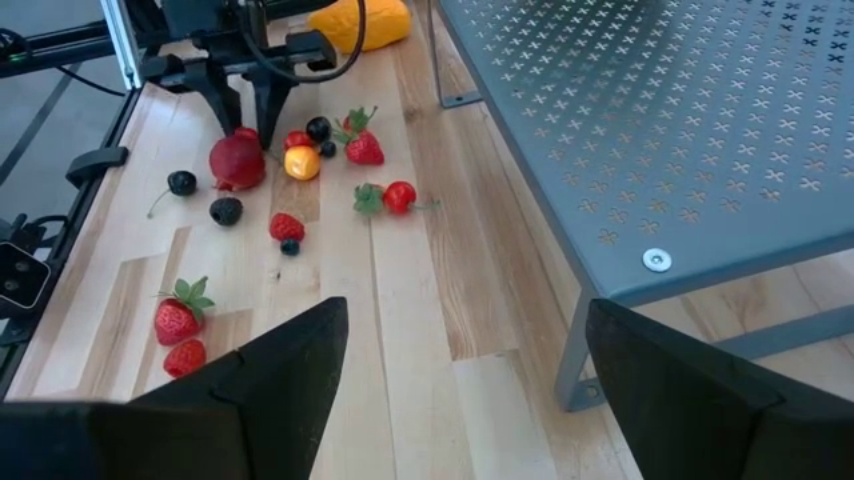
Quick sanity check: is the grey rack near (694, 120) closer than 20cm to the end effector tips? (yes/no)
yes
